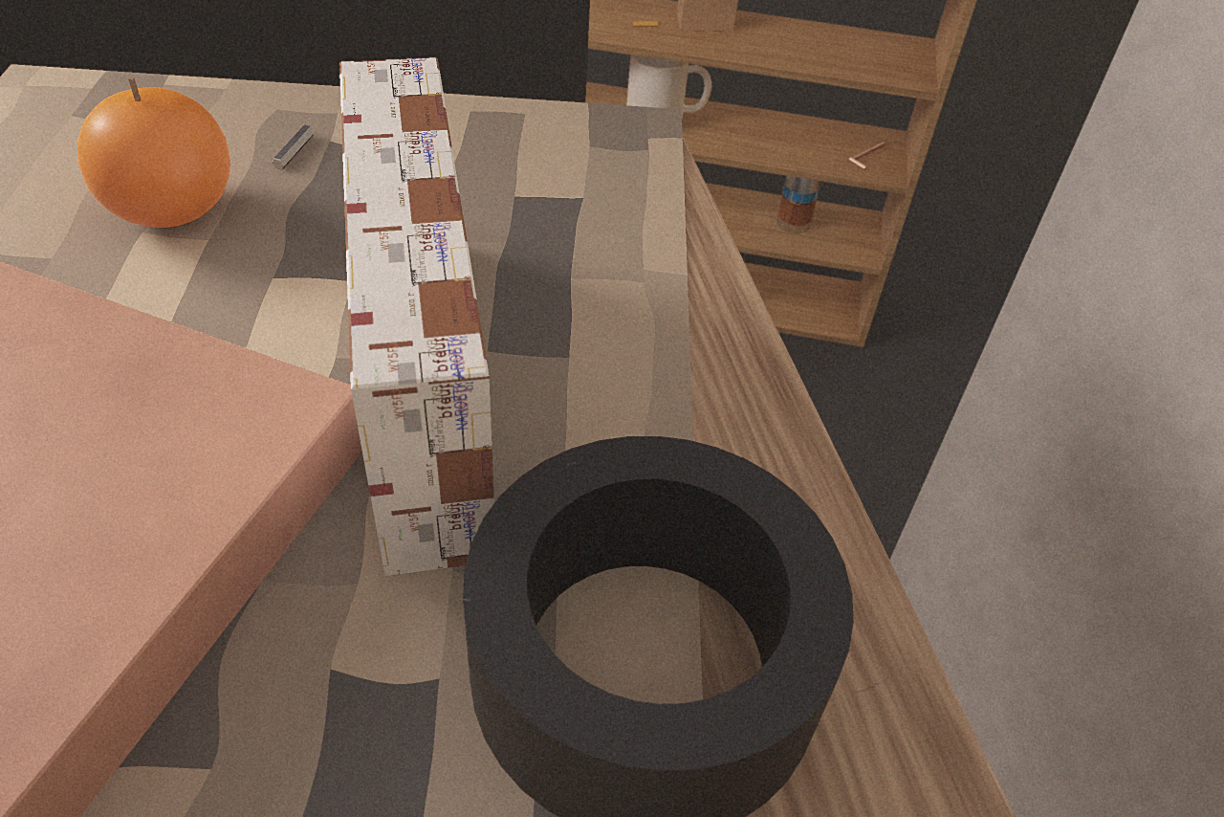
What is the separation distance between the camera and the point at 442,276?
1.028 ft

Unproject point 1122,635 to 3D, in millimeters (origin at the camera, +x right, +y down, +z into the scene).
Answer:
(324, 144, 650)

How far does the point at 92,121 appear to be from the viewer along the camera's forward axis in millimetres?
431

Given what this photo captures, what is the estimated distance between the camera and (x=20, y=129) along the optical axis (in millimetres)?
513

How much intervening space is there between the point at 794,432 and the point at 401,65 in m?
0.210

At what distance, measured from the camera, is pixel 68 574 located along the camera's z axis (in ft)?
1.000

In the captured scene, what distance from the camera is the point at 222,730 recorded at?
307 millimetres

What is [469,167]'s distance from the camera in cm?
51.3

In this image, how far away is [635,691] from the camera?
0.323 meters

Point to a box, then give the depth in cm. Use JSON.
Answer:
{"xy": [413, 318], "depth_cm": 30.0}

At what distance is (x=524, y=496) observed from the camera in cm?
31.3

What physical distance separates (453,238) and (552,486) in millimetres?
85

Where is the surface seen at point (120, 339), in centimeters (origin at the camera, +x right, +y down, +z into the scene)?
(-17.9, -2.5, 37.3)

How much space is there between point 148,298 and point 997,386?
1.889ft

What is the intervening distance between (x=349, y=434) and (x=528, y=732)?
0.144 meters

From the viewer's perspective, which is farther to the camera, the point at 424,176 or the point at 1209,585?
the point at 1209,585

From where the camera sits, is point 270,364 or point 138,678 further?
point 270,364

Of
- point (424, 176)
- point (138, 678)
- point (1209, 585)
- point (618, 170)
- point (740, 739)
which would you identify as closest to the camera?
point (740, 739)
